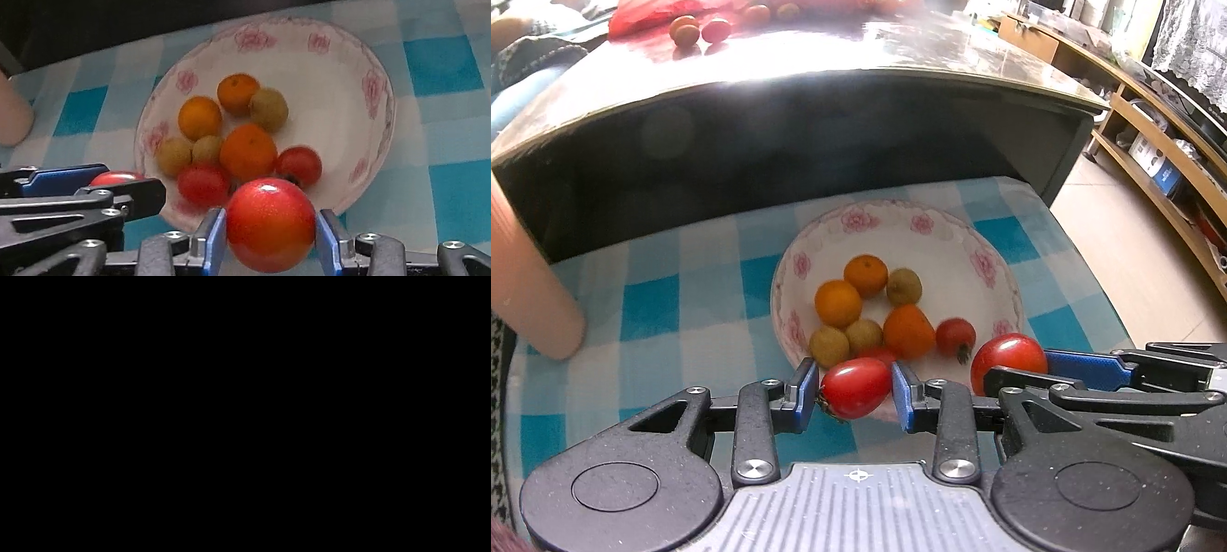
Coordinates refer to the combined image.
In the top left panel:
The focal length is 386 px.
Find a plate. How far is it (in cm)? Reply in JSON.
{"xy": [374, 84], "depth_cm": 25.1}
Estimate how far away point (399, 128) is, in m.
0.26
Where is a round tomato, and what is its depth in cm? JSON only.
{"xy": [270, 225], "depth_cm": 13.6}
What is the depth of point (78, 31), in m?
0.37
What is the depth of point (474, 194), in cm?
21.8
